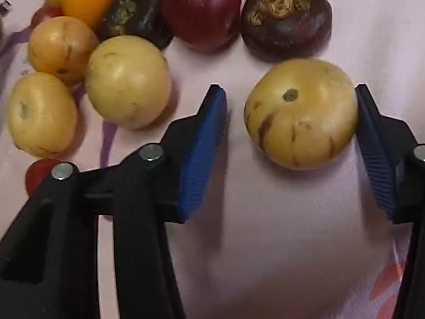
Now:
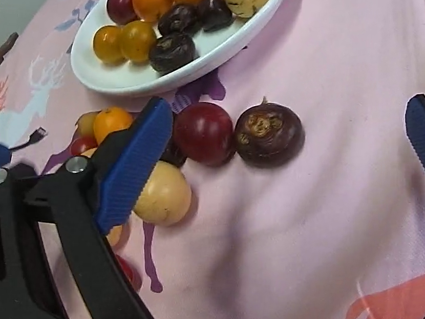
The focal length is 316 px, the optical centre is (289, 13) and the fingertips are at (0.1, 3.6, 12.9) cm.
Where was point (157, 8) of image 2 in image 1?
out of view
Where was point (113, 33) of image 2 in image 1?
out of view
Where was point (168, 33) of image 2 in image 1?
out of view
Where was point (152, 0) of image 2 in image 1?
out of view
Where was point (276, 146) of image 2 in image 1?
[299, 33]
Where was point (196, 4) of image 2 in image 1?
out of view
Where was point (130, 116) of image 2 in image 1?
out of view
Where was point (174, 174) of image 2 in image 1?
[154, 56]
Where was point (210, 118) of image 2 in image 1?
out of view
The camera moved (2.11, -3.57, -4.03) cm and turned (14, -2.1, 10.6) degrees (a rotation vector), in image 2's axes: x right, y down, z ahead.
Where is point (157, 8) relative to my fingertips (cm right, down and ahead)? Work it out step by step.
In image 1: out of view, so can't triangulate
Depth by eye ≈ 29.9 cm
Right of the camera ≈ -13.3 cm
Down from the camera ≈ -0.5 cm
Offset = (right, down, depth) − fingertips = (-13.3, -0.5, 29.9) − (0.1, 3.6, 12.9) = (-13.4, -4.1, 17.0) cm
Between the fingers? no
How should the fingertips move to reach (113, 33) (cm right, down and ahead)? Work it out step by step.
In image 1: out of view, so can't triangulate
Depth by eye ≈ 26.9 cm
Right of the camera ≈ -16.9 cm
Down from the camera ≈ 2.0 cm
Offset = (right, down, depth) − fingertips = (-16.9, 2.0, 26.9) − (0.1, 3.6, 12.9) = (-17.0, -1.6, 14.0) cm
Between the fingers? no
